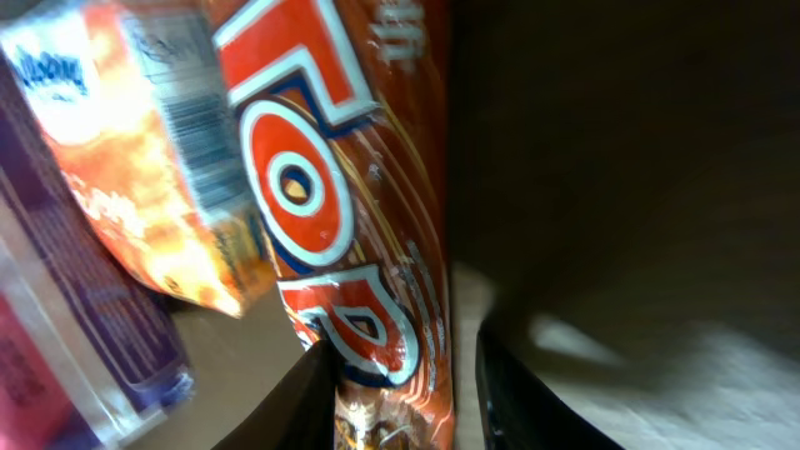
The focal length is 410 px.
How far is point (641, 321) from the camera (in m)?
0.074
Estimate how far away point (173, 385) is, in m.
0.127
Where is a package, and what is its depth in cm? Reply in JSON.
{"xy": [334, 63], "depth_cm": 6.7}
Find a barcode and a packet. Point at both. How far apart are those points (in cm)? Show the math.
Barcode: pixel (195, 116), depth ~ 9.0 cm
Packet: pixel (95, 376), depth ~ 11.0 cm
Gap in the image plane ~ 7.6 cm
Depth gap = 11.0 - 9.0 = 2.0 cm
Straight-line distance = sqrt(gap in the image plane**2 + depth gap**2) = sqrt(7.6**2 + 2.0**2) = 7.9 cm
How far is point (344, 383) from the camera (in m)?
0.091
